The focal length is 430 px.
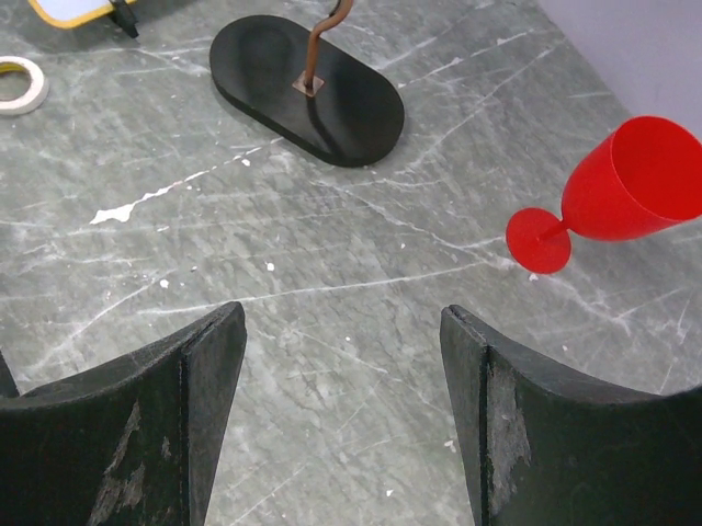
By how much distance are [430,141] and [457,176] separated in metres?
0.05

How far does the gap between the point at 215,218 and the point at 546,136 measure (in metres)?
0.38

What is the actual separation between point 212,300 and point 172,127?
0.602ft

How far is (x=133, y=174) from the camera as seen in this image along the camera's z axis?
1.342 feet

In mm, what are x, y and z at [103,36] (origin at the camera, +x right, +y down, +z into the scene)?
(-269, -235, 448)

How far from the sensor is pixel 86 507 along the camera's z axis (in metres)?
0.07

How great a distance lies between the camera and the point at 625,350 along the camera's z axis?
0.44 metres

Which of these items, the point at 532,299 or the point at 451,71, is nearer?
the point at 532,299

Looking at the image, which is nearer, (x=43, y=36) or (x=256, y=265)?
(x=256, y=265)

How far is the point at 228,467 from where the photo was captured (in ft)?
1.14

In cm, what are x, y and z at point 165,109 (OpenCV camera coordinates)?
(-19.7, -15.3, 43.5)

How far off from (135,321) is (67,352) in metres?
0.06

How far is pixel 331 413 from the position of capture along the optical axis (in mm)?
374

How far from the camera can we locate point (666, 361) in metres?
0.44

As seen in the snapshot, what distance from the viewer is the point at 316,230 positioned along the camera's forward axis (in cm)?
42.2

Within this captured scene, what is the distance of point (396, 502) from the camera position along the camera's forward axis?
0.36 meters

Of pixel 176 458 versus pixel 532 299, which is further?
pixel 532 299
